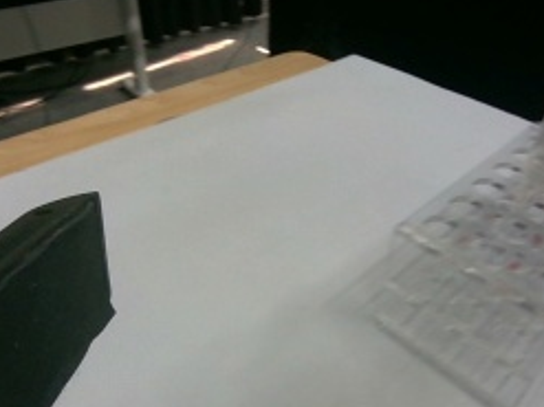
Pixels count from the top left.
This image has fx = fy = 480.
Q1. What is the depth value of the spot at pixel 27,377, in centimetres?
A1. about 6.8 centimetres

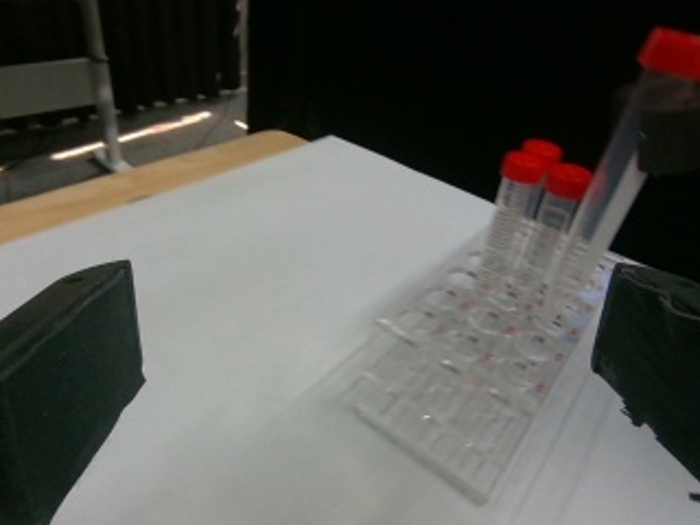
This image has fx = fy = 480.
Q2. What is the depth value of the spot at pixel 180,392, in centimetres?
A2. about 25.7 centimetres

